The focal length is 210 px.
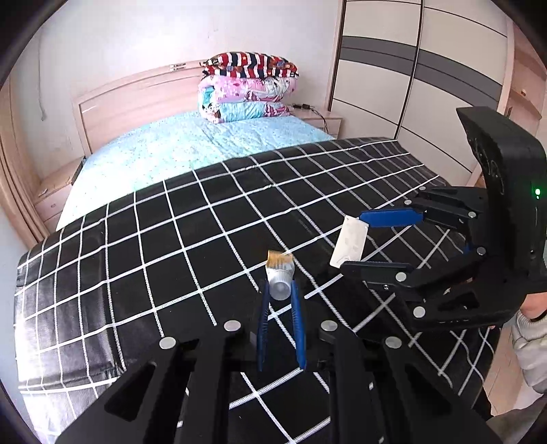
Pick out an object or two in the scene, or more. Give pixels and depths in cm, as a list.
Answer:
- bed (144, 164): 83.1 cm
- light blue sheet (191, 143): 97.7 cm
- black blanket (144, 260): 18.9 cm
- tube (280, 277): 12.8 cm

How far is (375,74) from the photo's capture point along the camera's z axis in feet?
4.437

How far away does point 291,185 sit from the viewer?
292 millimetres

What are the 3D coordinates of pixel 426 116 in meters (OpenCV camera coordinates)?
(1.193, -0.946, 1.185)

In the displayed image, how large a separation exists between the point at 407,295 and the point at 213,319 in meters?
0.148

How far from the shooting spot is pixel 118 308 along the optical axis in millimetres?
149

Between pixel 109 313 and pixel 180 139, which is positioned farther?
pixel 180 139

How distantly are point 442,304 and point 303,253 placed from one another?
149 millimetres

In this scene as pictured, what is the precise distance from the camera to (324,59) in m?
1.561

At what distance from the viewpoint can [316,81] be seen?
173.3 cm

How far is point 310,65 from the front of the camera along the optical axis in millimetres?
1561

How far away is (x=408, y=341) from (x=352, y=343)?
146 mm

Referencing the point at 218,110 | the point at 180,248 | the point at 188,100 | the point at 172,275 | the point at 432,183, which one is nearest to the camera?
the point at 172,275

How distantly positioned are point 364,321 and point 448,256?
0.185m

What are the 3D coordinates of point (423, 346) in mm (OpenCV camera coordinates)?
(144, 113, 150)

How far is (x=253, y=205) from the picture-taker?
0.258 m

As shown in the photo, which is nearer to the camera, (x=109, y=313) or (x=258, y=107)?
(x=109, y=313)

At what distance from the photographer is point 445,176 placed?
126.4 centimetres
